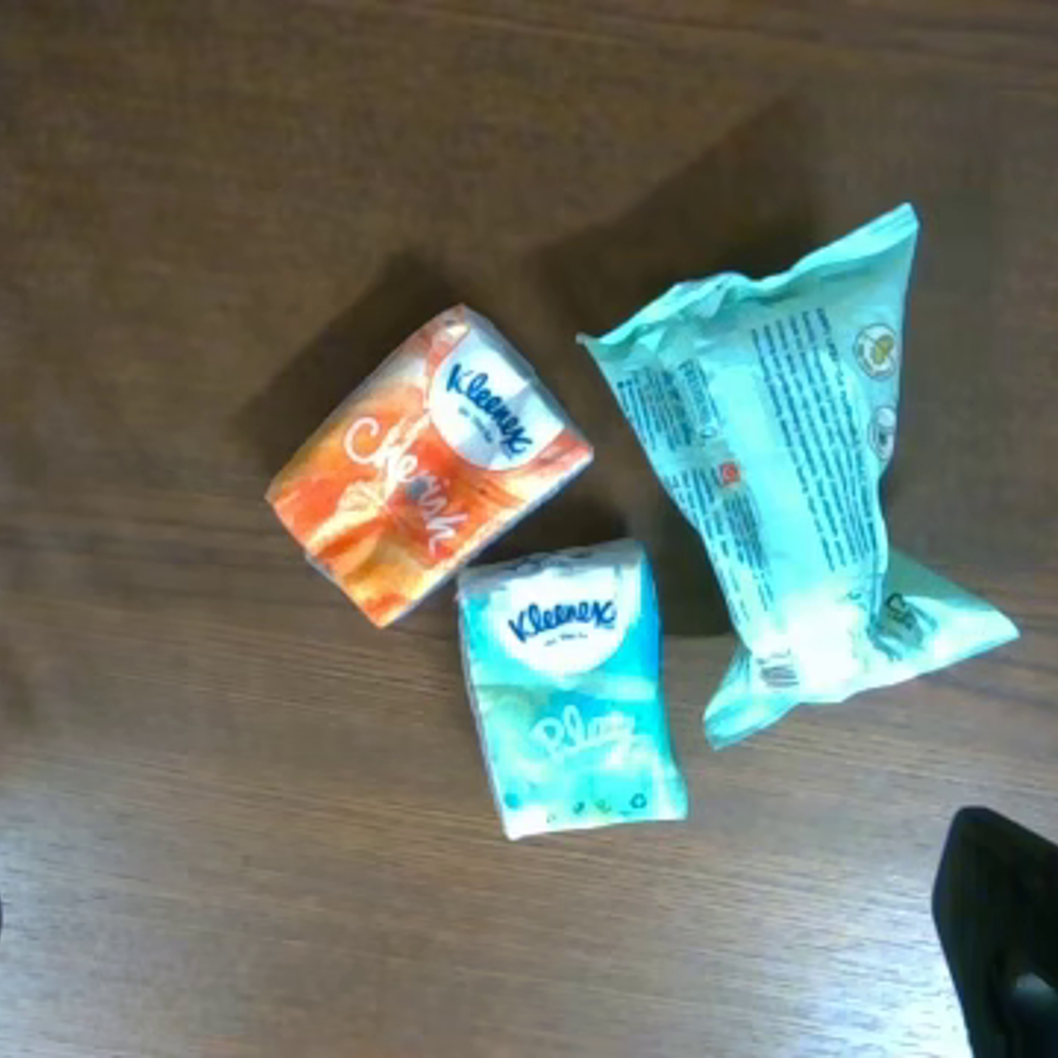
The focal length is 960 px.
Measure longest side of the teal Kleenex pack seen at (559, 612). 7.5 centimetres
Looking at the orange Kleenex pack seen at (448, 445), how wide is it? 5.4 centimetres
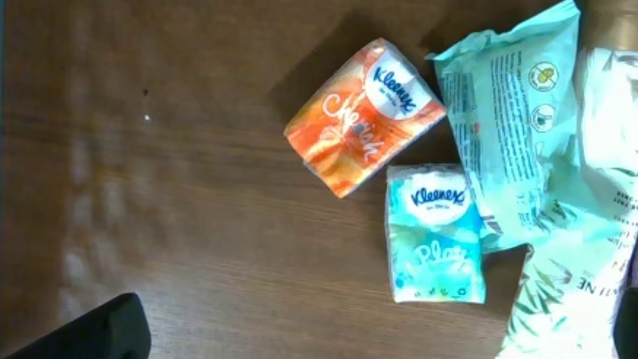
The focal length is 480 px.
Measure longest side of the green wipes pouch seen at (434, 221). 7.6 centimetres
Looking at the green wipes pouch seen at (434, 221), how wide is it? 5.0 centimetres
